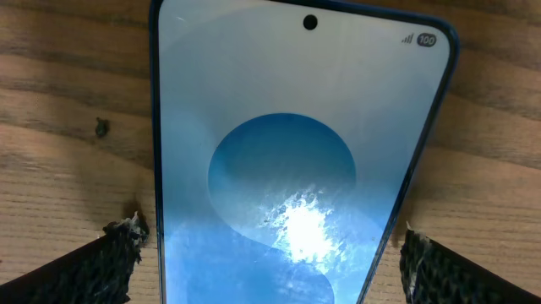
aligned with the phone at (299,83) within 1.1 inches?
no
